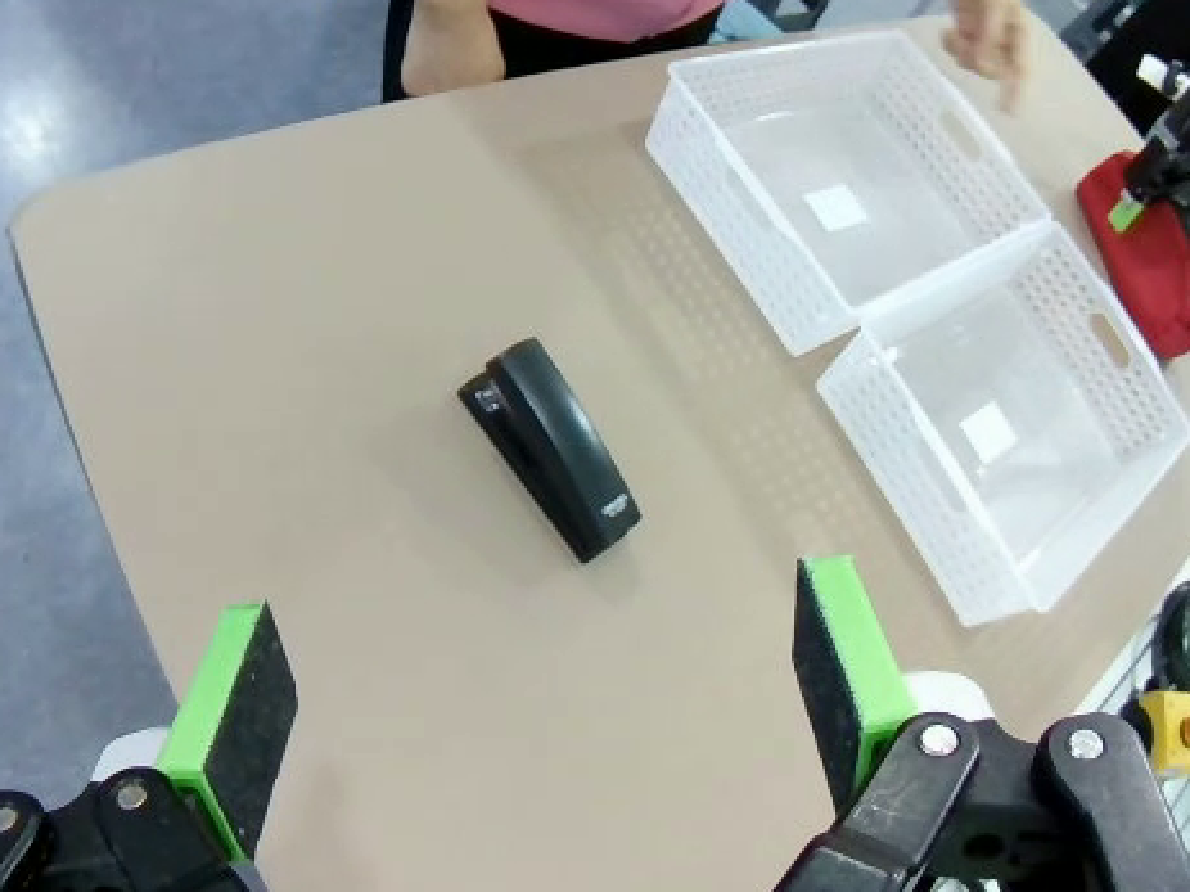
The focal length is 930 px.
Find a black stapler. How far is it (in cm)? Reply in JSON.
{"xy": [525, 404], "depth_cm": 46.9}
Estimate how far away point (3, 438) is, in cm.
131.3
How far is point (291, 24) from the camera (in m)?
1.921
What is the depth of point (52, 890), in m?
0.084
